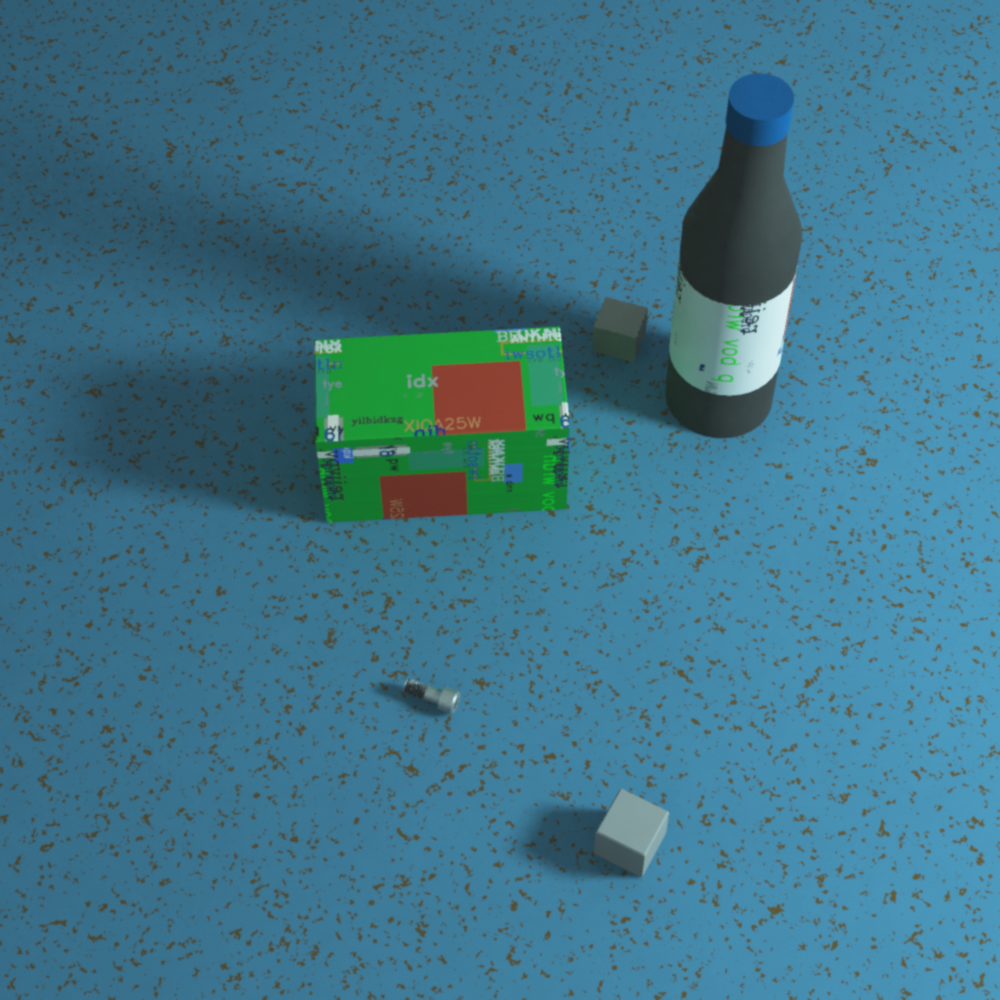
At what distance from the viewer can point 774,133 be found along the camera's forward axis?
3.033ft

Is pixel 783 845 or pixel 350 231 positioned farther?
pixel 350 231

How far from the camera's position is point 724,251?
97.9cm

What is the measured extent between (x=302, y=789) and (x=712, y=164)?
470 millimetres

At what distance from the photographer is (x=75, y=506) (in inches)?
42.44

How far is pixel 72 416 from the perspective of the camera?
3.645ft

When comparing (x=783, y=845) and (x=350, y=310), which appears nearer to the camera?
(x=783, y=845)

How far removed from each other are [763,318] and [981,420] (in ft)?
0.546

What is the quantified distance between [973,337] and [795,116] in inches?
7.60

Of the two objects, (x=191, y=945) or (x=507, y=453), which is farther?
(x=507, y=453)

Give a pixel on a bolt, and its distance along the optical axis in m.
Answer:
(434, 695), 1.003 m

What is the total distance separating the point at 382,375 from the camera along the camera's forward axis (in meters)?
1.030

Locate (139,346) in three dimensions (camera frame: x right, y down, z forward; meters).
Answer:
(-0.205, -0.087, 1.138)

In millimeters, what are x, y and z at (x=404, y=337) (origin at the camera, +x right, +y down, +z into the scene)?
(-50, -85, 1043)

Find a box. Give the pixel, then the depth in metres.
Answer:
[441,424], 1.012 metres

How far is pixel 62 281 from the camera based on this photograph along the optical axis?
45.84 inches

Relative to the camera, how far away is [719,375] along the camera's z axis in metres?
1.053

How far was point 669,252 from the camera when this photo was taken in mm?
1173

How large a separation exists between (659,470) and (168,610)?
273 mm
